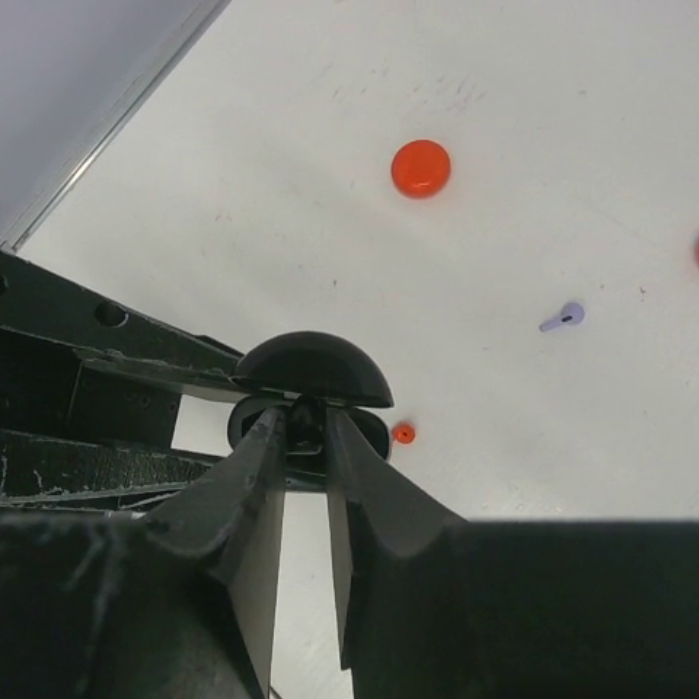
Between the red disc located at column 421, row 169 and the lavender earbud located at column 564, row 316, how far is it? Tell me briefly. 0.165 m or so.
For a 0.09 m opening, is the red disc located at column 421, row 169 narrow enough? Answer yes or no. yes
